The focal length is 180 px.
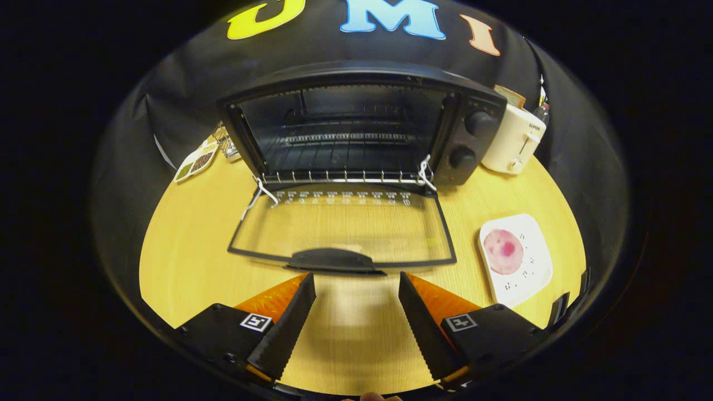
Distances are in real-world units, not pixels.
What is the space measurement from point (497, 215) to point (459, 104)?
21.8 cm

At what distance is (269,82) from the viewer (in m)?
0.128

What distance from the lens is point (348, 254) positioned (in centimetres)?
20.8

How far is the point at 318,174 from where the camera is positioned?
27.2cm

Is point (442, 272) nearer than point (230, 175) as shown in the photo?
Yes

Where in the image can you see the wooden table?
[189,244]

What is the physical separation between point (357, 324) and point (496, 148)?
41.2cm

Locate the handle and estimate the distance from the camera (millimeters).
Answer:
(331, 259), 201 millimeters

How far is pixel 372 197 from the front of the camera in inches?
10.84

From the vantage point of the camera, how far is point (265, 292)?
10.1cm

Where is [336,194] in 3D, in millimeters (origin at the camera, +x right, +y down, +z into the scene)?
(-40, -15, 281)

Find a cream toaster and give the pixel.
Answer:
[512,142]

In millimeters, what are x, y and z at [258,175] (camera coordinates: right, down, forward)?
(-170, -52, 258)

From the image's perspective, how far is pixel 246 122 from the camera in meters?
0.183

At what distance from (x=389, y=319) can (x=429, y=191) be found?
215 mm

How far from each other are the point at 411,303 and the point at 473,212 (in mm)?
217

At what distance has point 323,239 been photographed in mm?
232

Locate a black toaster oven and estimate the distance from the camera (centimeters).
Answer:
[468,140], 19.3 centimeters

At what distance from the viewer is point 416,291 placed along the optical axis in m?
0.110

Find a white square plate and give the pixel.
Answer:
(538, 275)

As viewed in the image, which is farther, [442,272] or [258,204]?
[258,204]

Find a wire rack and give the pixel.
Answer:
(345, 140)

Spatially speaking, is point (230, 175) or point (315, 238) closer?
point (315, 238)
